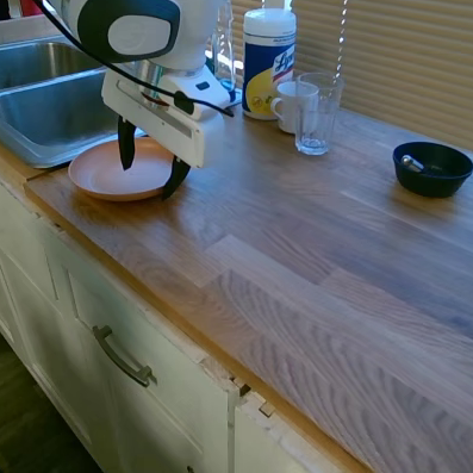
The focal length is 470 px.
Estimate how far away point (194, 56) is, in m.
0.560
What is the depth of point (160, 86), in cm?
56.9
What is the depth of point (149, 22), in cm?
47.9
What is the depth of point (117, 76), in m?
0.643
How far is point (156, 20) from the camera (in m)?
0.482
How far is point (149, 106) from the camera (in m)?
0.632
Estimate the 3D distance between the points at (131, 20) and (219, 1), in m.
0.119
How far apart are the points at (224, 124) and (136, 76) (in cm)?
12.6
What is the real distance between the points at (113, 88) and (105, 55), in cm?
17.4
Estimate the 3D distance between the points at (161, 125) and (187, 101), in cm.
8.0
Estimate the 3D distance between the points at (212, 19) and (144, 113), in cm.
16.7
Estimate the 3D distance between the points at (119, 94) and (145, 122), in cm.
5.7
